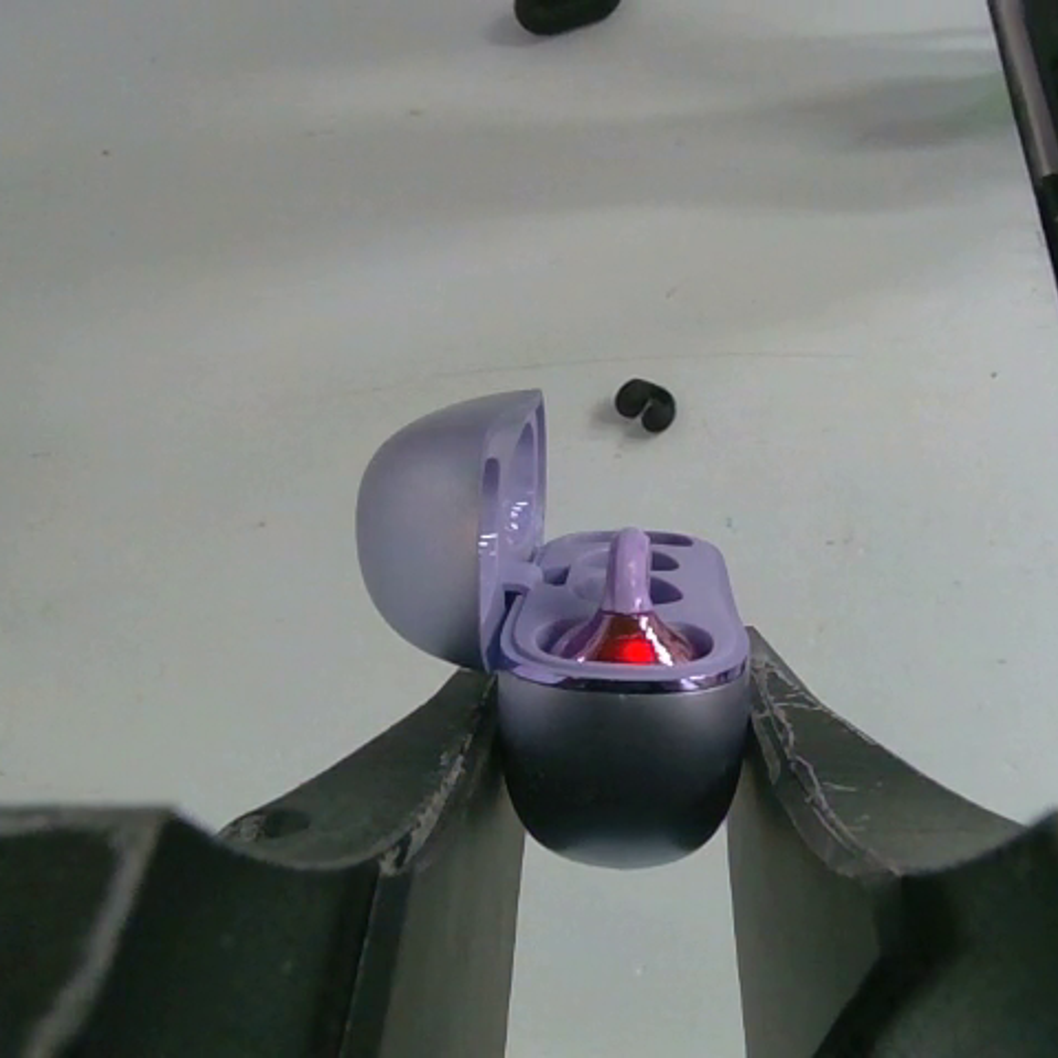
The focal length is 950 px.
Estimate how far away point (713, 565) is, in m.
0.123
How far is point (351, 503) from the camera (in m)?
0.402
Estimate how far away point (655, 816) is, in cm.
7.7
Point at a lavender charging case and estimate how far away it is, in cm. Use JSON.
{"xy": [620, 732], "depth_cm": 9.3}
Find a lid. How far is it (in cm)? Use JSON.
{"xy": [452, 490], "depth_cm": 9.7}
